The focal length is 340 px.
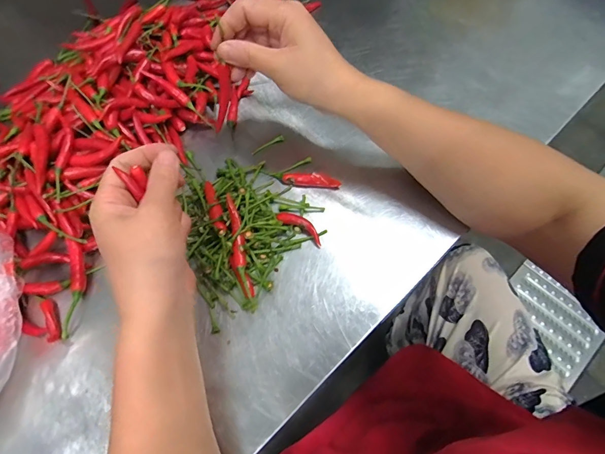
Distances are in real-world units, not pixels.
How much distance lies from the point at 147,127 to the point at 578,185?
0.411 m

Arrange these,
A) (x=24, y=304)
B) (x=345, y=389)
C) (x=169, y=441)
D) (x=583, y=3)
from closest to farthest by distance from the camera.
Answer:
(x=169, y=441) → (x=24, y=304) → (x=583, y=3) → (x=345, y=389)

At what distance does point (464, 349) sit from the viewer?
0.547 metres

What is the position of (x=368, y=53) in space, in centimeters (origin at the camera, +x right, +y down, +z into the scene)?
(9.1, -24.0, 47.3)

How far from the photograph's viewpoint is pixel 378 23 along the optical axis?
0.495 meters

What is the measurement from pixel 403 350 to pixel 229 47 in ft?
1.895

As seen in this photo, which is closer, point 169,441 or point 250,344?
point 169,441

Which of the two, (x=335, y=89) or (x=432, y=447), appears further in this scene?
(x=432, y=447)

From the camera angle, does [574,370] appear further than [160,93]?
Yes

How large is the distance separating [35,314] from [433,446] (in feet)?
1.722

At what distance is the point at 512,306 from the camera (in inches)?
22.22

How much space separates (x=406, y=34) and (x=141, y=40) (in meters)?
0.343

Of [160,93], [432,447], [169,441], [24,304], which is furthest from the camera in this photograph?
[432,447]

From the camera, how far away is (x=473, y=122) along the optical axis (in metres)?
0.303

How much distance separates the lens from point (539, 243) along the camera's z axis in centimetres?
29.9

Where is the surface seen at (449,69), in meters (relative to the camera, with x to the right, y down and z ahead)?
(0.186, -0.199, 0.432)

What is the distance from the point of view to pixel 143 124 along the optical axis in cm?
36.8

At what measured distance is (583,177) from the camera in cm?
28.2

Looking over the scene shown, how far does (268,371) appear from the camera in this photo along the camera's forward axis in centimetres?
28.6

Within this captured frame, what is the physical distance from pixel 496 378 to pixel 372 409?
207 mm

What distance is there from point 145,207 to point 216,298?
0.378 ft

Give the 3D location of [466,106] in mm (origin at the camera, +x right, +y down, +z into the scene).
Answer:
(193, -142, 404)

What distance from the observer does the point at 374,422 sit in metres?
0.569
